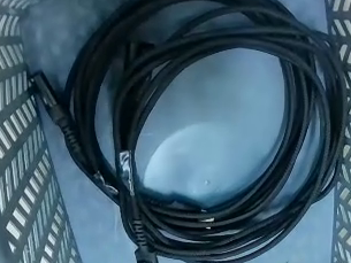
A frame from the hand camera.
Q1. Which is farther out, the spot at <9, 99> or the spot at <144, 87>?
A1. the spot at <144, 87>

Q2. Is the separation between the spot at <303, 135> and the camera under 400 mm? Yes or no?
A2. yes

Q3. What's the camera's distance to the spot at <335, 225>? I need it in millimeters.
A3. about 316 mm

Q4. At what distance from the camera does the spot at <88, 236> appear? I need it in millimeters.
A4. about 287 mm

